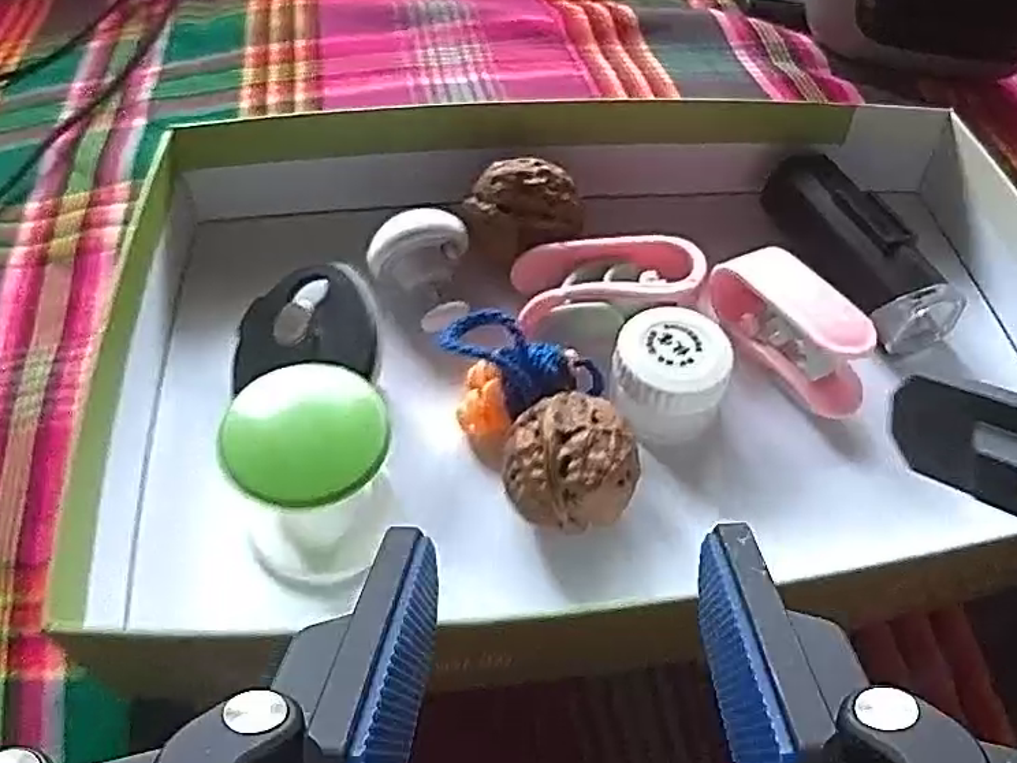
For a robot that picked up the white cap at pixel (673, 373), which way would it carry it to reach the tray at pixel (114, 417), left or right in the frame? left
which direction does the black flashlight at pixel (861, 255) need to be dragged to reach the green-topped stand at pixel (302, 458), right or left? left
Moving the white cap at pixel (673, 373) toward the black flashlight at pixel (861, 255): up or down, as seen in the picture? up
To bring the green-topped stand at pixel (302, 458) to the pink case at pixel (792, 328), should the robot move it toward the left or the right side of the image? right
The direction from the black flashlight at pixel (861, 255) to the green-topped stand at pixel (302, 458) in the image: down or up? down
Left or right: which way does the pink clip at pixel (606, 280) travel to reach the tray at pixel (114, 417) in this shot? left
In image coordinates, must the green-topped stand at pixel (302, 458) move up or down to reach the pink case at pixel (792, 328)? up
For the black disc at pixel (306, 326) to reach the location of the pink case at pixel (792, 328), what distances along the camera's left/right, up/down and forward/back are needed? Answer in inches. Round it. 4 inches to the right / 0 inches down / 1 inch forward
